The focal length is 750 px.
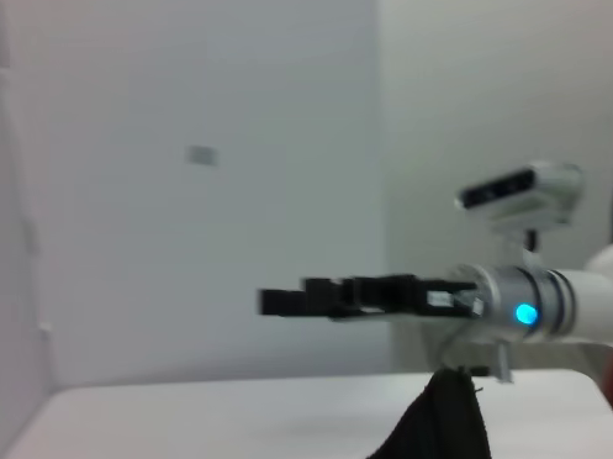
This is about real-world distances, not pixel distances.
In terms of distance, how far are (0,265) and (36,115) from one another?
16.3 cm

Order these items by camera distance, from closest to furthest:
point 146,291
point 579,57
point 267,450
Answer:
point 267,450 → point 146,291 → point 579,57

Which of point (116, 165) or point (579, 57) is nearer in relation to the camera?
point (116, 165)

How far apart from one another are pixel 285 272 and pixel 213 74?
0.776ft

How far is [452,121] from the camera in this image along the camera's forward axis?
6.637ft

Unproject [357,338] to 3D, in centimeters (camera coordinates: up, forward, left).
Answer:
(-12.8, 88.6, -5.9)

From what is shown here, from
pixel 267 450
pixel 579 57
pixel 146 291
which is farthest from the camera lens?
pixel 579 57

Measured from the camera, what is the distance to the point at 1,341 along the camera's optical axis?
0.77 metres

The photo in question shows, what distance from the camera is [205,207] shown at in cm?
83.3

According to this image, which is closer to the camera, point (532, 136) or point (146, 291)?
point (146, 291)

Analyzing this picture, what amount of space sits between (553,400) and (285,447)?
279 millimetres

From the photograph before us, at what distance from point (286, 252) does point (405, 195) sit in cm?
126.2

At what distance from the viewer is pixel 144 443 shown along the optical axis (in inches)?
29.96

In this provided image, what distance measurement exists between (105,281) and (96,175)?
0.12m

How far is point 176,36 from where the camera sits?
0.78m

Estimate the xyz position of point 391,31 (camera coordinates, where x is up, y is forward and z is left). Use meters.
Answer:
(0.514, 1.948, -0.220)

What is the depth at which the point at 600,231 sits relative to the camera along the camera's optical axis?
6.995ft

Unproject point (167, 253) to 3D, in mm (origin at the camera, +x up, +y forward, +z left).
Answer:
(-27, 843, 157)

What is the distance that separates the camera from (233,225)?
84.1 cm

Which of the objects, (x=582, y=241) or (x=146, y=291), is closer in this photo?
(x=146, y=291)

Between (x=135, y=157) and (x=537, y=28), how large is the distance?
1466 mm

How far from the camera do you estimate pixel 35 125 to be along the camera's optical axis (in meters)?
0.79

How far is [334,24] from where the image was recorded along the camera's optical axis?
0.79m
